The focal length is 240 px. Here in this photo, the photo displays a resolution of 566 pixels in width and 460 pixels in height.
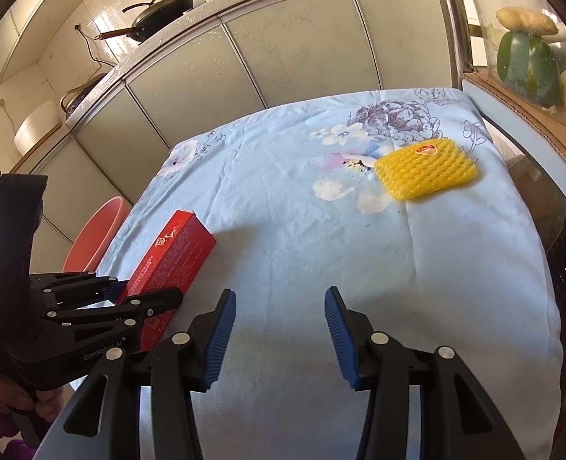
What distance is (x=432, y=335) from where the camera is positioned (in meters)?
0.101

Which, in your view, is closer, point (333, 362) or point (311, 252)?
point (333, 362)

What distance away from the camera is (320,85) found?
64.8 centimetres

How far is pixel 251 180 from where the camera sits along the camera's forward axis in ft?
0.832

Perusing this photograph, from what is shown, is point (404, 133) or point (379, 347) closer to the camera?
point (379, 347)

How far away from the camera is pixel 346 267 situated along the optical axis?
0.151 metres

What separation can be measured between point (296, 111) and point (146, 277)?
0.921 ft

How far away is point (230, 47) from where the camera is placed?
0.536 meters

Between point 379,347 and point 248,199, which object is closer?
point 379,347

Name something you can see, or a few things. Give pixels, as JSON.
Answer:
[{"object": "yellow foam net", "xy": [426, 169]}]

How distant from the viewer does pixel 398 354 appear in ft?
0.218

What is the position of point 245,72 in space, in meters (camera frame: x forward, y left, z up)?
(0.605, 0.116, 0.489)

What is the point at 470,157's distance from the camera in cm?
15.6

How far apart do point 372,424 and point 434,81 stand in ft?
3.110

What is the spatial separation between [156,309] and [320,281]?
0.119 metres

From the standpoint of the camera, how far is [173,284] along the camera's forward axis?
0.176 m

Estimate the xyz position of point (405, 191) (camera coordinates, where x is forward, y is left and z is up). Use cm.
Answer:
(15.3, -8.9, 2.8)

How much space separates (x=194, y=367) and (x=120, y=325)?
70 millimetres
